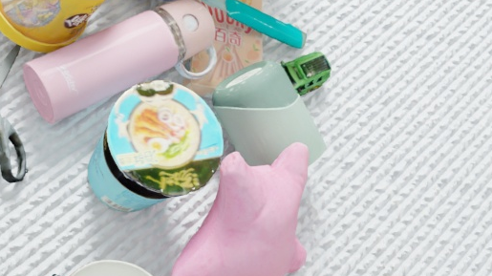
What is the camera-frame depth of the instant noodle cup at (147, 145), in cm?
83.1
